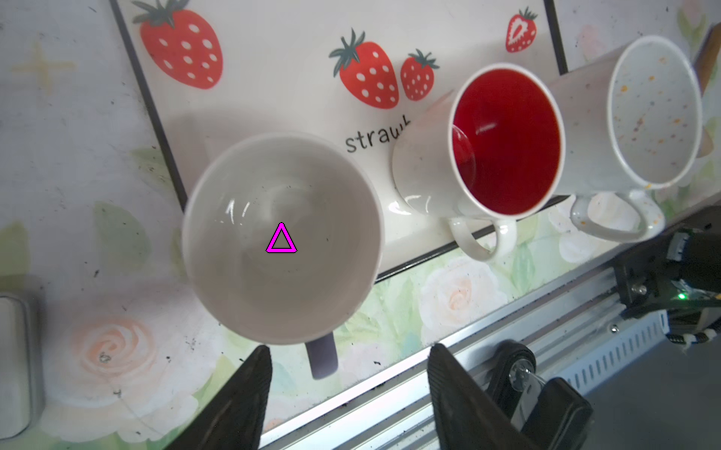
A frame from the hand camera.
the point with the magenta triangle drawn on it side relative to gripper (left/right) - Left
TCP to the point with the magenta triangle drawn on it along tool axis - 10.5 centimetres
